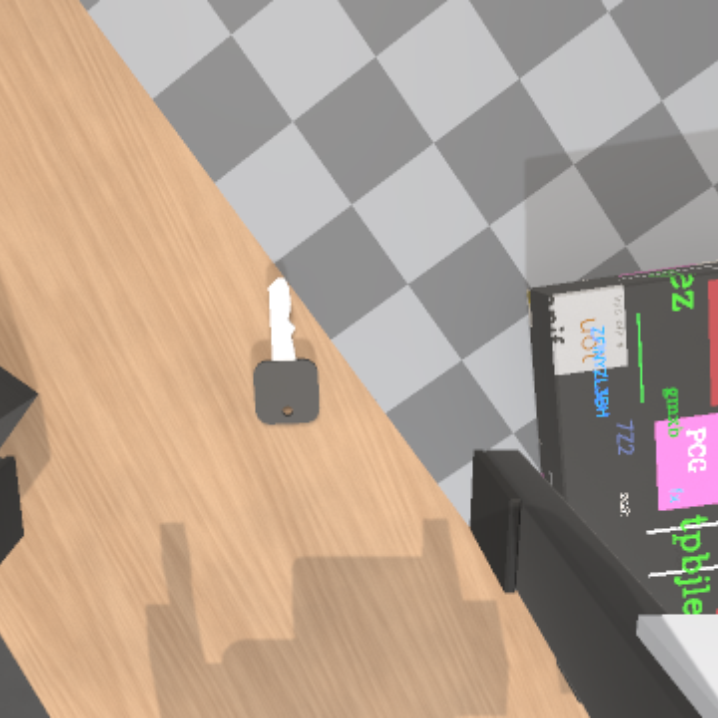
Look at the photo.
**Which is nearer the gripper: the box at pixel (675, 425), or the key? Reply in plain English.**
It would be the key.

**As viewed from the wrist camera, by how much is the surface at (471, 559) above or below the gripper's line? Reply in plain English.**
Looks like 0.078 m down.

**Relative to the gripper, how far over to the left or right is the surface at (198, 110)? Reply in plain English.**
About 0.023 m to the left, I think.

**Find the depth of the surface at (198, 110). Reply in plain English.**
I'd estimate 0.222 m.

